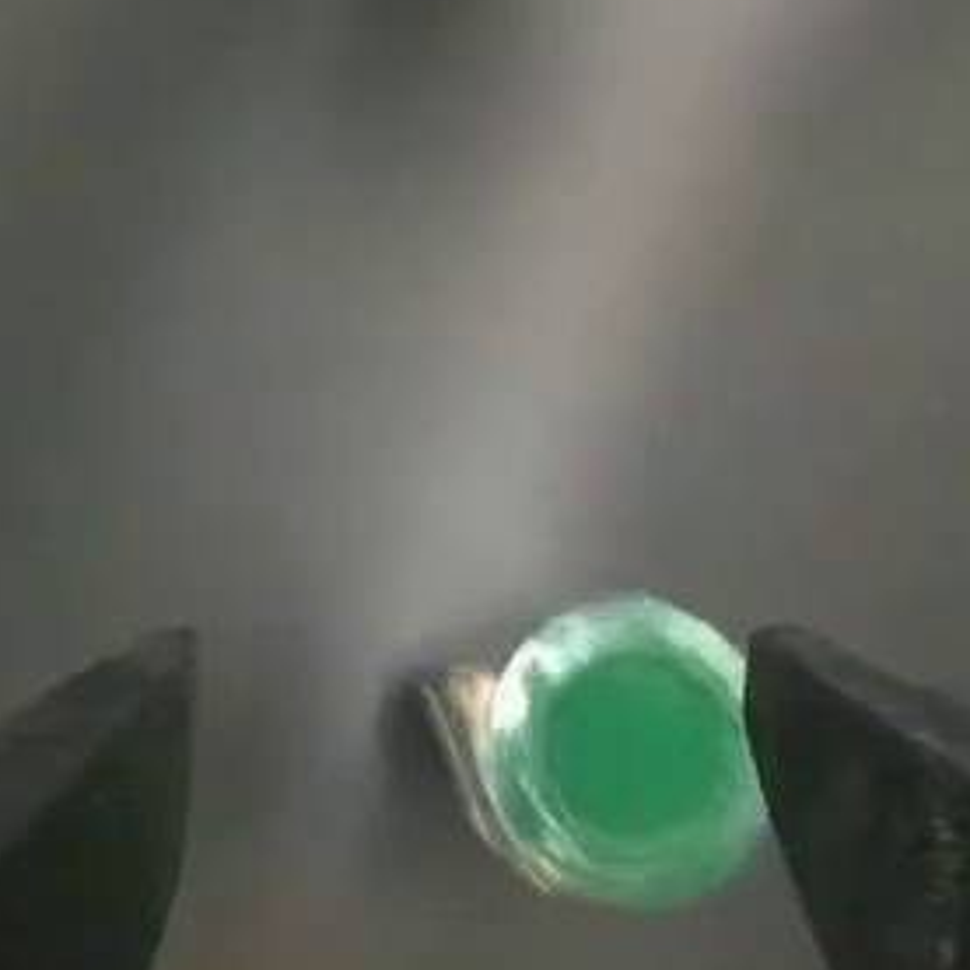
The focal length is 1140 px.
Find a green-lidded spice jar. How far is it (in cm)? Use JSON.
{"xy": [593, 730], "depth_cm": 17.0}
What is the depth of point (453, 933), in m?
0.26
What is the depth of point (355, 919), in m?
0.26
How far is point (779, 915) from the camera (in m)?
0.27
